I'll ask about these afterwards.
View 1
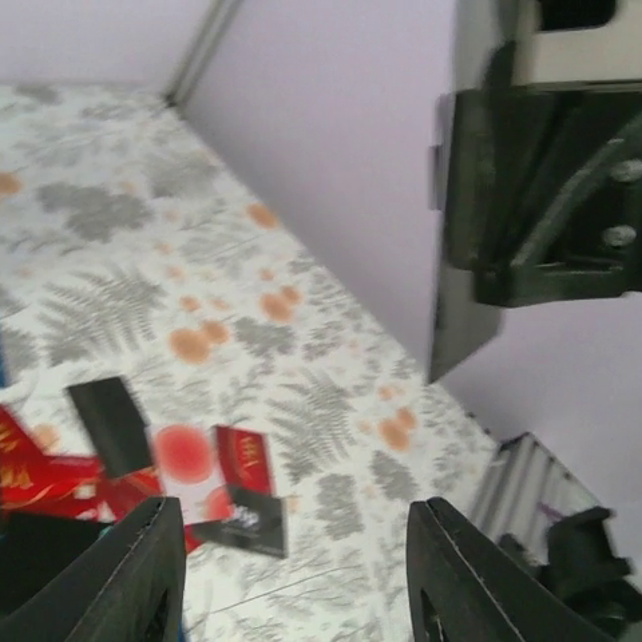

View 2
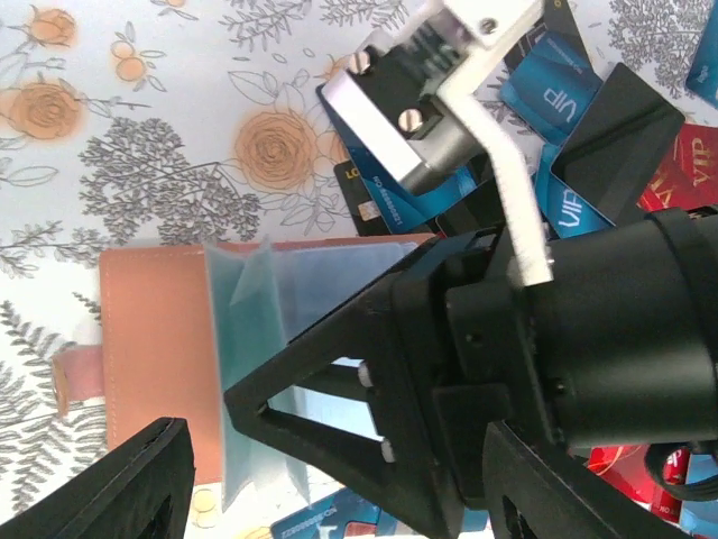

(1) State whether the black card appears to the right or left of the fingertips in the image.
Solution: Right.
